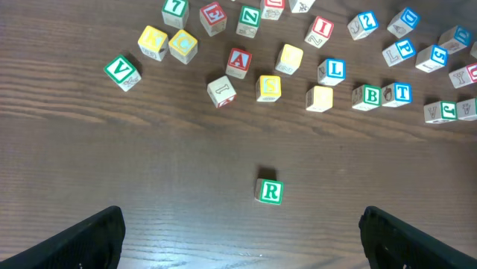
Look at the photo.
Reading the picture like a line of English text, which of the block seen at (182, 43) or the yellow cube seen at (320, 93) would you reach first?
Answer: the block
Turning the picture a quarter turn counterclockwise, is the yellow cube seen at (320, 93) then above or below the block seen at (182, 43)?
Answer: above
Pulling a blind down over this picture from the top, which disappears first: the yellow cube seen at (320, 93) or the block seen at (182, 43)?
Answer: the block
